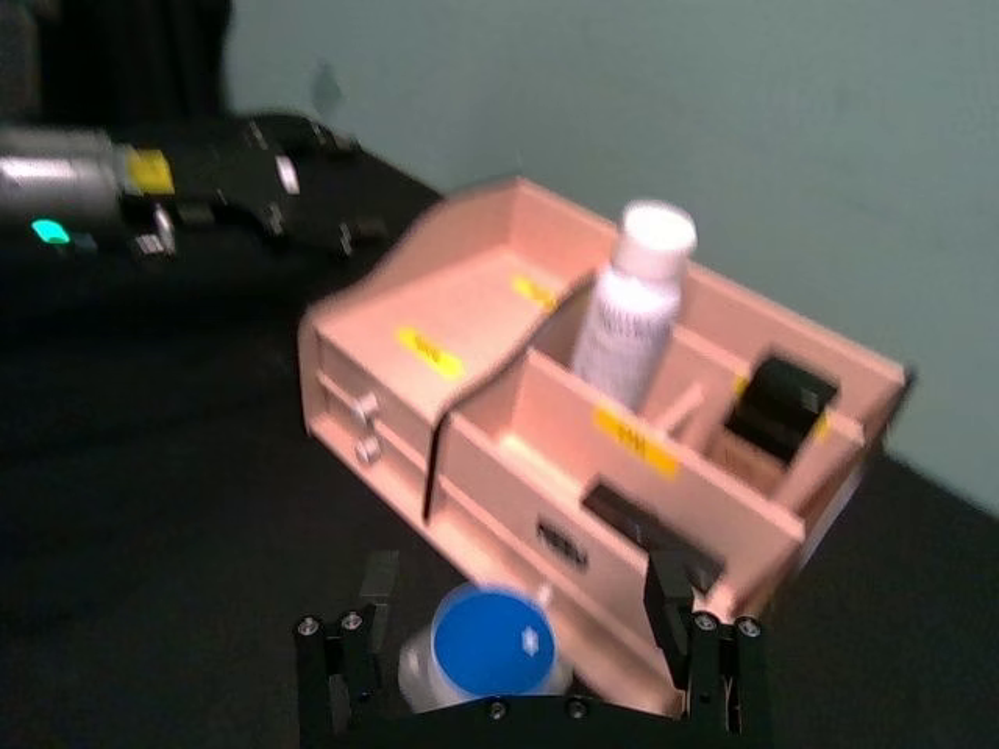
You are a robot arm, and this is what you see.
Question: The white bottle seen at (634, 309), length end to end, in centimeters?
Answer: 9.8

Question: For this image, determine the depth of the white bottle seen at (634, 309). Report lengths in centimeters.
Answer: 29.0

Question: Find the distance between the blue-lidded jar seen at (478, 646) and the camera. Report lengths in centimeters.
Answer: 25.7

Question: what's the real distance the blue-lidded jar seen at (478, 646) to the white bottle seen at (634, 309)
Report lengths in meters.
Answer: 0.165

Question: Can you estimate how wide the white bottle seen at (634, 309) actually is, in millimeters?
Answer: 42

